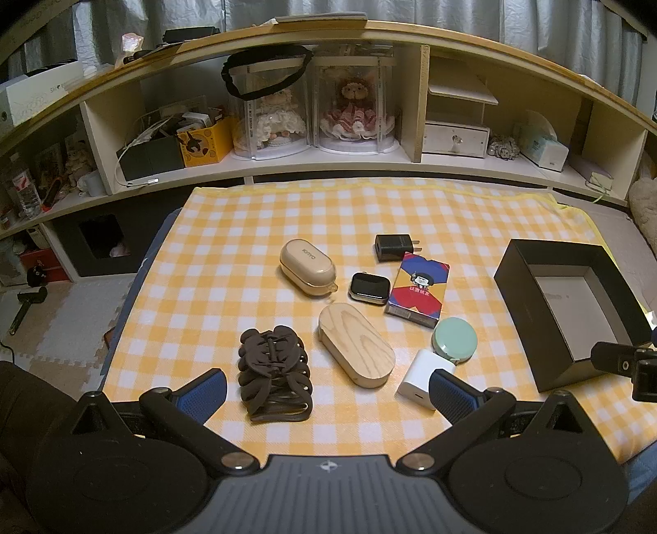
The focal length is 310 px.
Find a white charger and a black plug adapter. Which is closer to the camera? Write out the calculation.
White charger: pixel (414, 386), depth ≈ 25.1 cm
Black plug adapter: pixel (391, 247), depth ≈ 36.7 cm
Compare the depths: 25.1 < 36.7
Answer: white charger
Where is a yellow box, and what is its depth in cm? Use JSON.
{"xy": [201, 147], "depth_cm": 56.5}
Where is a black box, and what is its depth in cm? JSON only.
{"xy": [149, 158], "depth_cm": 56.7}
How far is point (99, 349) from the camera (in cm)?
57.4
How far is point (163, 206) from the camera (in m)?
0.610
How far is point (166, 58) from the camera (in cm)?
36.4
